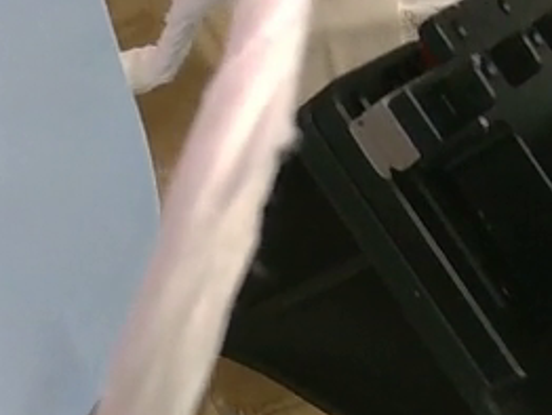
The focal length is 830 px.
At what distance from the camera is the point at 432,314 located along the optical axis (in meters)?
0.115

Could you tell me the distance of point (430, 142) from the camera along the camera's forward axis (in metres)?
0.110

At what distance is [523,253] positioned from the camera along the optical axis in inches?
4.49

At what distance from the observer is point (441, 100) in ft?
0.365

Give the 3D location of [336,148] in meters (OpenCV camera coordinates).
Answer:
(0.008, -0.008, 0.113)

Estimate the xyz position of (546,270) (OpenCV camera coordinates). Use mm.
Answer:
(35, 9, 113)

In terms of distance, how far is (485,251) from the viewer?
116 millimetres

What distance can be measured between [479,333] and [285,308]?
43 mm

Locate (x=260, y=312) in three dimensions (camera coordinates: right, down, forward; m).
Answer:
(-0.003, 0.020, 0.154)

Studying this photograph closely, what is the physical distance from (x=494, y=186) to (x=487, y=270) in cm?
1.2

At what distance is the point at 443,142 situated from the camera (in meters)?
0.110

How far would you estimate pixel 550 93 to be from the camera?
0.123m

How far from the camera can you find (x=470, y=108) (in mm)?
112

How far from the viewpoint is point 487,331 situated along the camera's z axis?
11.4 cm
